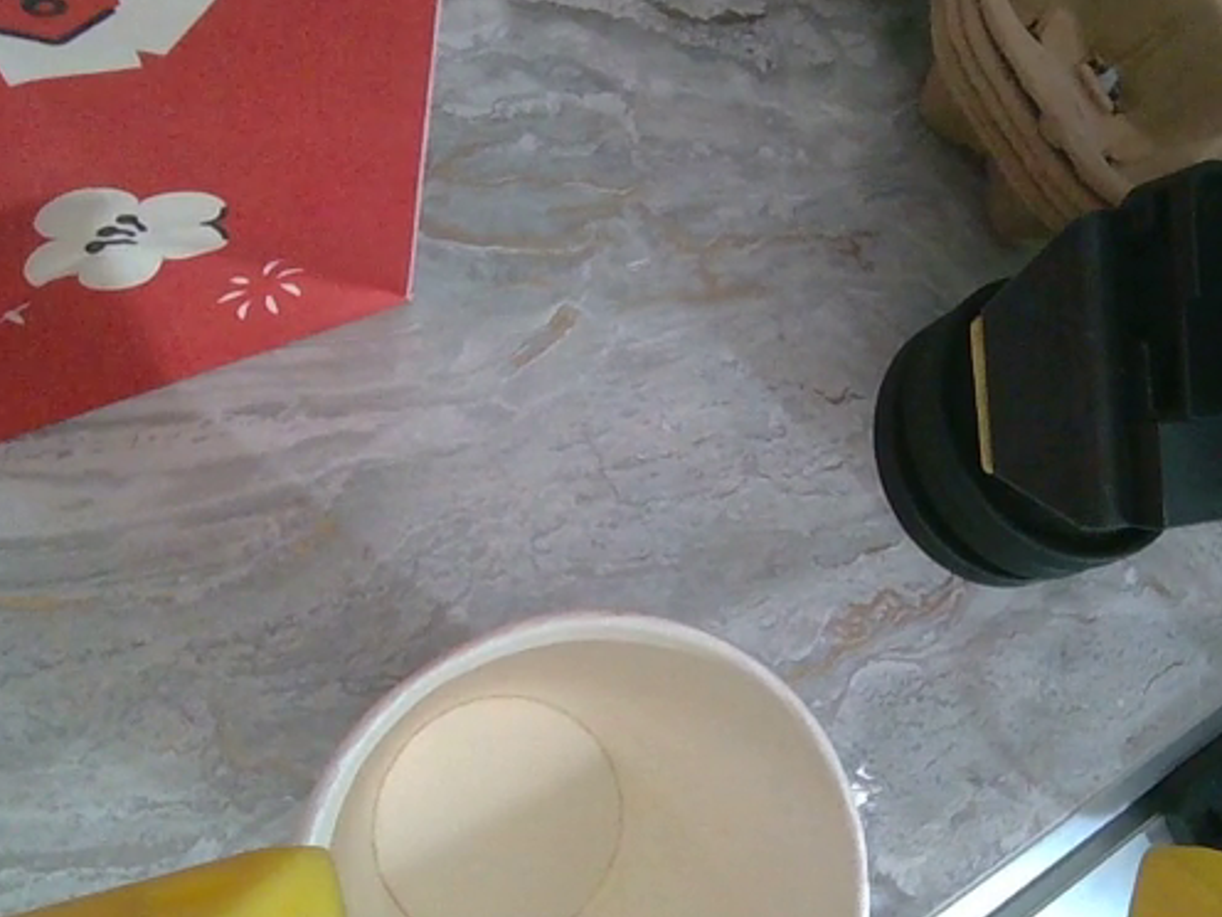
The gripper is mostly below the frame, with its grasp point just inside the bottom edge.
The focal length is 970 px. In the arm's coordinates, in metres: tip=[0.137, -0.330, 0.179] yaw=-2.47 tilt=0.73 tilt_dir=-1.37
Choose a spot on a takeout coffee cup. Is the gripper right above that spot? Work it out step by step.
Takeout coffee cup: pixel (590, 898)
Spot straight below the gripper: (486, 794)
Error right in the image ≈ 0.026 m
Error up in the image ≈ -0.026 m
Image right, in the arm's axes = (cos(yaw), sin(yaw)) = (cos(-2.47), sin(-2.47)) = (-0.783, -0.622)
Image up, in the arm's axes = (-sin(yaw), cos(yaw)) = (0.622, -0.783)
Move = error right × image right + error up × image up = 0.026 × (-0.783, -0.622) + (-0.026) × (0.622, -0.783) = (-0.037, 0.004) m
Goal = tip + move = (0.137, -0.330) + (-0.037, 0.004) = (0.100, -0.326) m
Length of the move = √((-0.037)² + 0.004²) = 0.037 m
Lined up (within 0.02 m)? 0.037 ≥ 0.02, so no
